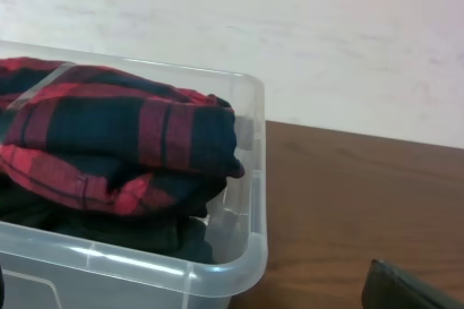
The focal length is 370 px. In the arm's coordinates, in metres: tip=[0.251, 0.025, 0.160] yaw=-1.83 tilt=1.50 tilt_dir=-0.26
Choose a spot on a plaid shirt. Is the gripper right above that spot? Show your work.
Plaid shirt: at (51, 121)
Going straight down, the gripper lands: below the picture
Error right in the picture: about -0.075 m
Error up in the picture: about 0.127 m
Picture right, in the arm's axes = (cos(yaw), sin(yaw)) = (cos(-1.83), sin(-1.83)) = (-0.256, -0.967)
Picture up, in the arm's axes = (-sin(yaw), cos(yaw)) = (0.967, -0.256)
Move = error right * picture right + error up * picture up = -0.075 * (-0.256, -0.967) + 0.127 * (0.967, -0.256) = (0.142, 0.040) m
Target = tip + move = (0.251, 0.025) + (0.142, 0.040) = (0.393, 0.065) m
Length of the move = sqrt(0.142^2 + 0.040^2) = 0.148 m
Lined up (within 0.02 m)? 0.148 >= 0.02, so no
